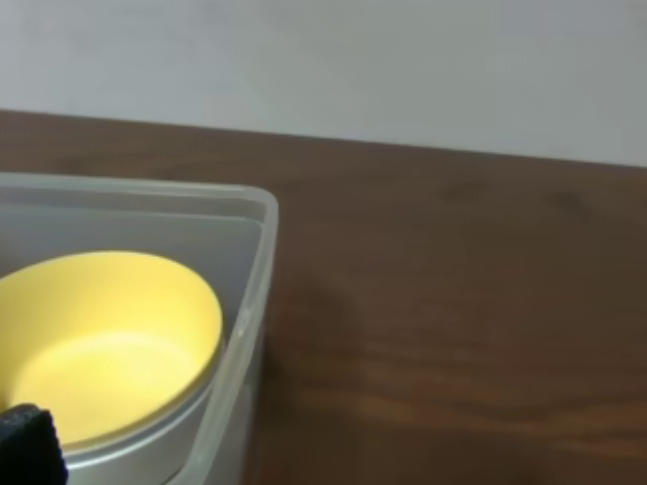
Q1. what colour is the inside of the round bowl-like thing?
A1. yellow

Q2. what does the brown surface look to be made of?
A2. wood, or a wood-look finish

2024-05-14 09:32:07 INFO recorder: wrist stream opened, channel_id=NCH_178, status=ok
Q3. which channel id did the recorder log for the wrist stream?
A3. NCH_178

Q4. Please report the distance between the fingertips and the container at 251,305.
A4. 163 millimetres

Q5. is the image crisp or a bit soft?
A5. a bit soft and blurry

